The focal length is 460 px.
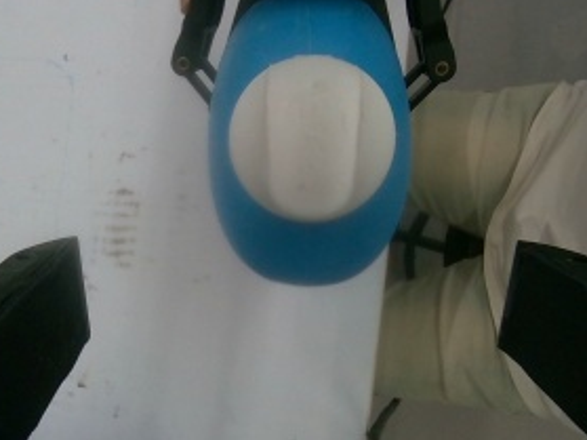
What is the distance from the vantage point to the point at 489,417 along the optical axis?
1061mm

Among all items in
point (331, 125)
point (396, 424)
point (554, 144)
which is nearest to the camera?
point (331, 125)

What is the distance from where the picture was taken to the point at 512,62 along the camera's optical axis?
3.460 ft

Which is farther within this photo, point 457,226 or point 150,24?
point 457,226

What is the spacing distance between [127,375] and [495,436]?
0.958m

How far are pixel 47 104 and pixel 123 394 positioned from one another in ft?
0.910

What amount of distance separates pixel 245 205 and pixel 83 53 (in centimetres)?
38.7

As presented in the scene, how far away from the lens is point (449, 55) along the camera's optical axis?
17.0cm

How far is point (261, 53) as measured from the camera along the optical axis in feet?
0.367

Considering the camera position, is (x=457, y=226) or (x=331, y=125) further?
(x=457, y=226)

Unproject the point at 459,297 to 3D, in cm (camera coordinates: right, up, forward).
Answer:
(18.4, -8.8, 53.2)

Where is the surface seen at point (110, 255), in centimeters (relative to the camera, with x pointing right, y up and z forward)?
(-16.7, -3.3, 40.0)

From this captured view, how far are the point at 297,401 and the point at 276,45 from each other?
0.345 m

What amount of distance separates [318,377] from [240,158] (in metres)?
0.333

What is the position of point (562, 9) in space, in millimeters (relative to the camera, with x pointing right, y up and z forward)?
(583, 459, 1062)

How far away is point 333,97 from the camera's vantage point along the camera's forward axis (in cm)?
9.5

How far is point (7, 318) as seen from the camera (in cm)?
6.5

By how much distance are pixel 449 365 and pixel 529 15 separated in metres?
0.889

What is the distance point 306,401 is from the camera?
1.292 ft

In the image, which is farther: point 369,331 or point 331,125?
point 369,331

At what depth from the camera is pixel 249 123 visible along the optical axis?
0.097 meters

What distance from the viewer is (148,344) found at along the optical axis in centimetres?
39.6

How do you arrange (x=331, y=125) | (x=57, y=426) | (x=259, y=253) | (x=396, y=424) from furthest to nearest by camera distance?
(x=396, y=424)
(x=57, y=426)
(x=259, y=253)
(x=331, y=125)
